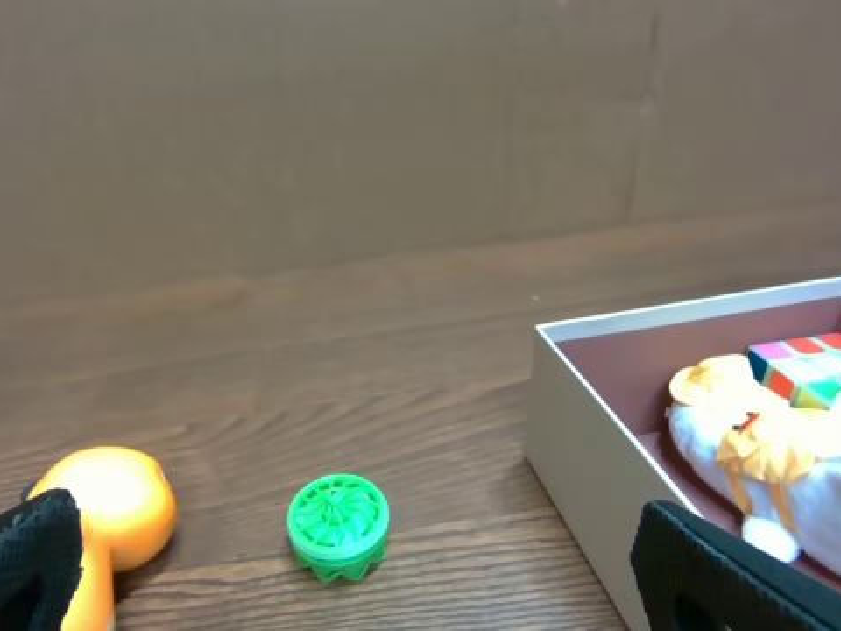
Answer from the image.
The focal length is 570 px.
- Scanning the image column by column from left to right, which do you reach first, the colour cube at pixel (805, 367) or the round green plastic spoked toy at pixel (337, 509)?
- the round green plastic spoked toy
- Listing the round green plastic spoked toy at pixel (337, 509) and the colour cube at pixel (805, 367) by position from left to right, someone accidentally reversed the order. Which ended up last, the round green plastic spoked toy at pixel (337, 509) or the colour cube at pixel (805, 367)?
- the round green plastic spoked toy
